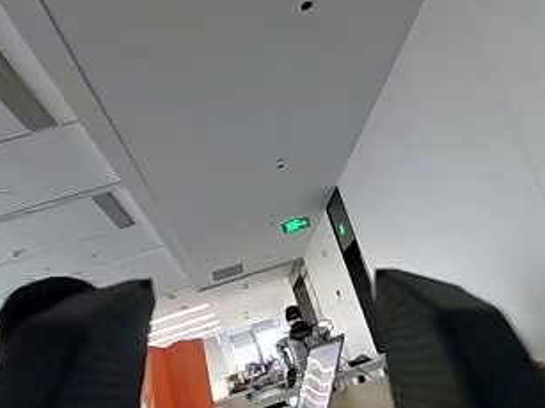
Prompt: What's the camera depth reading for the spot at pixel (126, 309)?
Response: roughly 8.3cm

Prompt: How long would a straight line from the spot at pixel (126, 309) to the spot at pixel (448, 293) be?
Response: roughly 4.9cm

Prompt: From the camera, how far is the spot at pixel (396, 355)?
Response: roughly 8.6cm

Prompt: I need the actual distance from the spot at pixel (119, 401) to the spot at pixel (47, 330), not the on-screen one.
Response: roughly 1.7cm

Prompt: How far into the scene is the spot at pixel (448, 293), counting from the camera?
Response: roughly 7.9cm

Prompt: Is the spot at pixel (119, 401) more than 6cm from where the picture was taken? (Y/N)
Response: Y

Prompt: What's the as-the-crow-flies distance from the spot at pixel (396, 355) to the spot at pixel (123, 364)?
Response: roughly 4.4cm

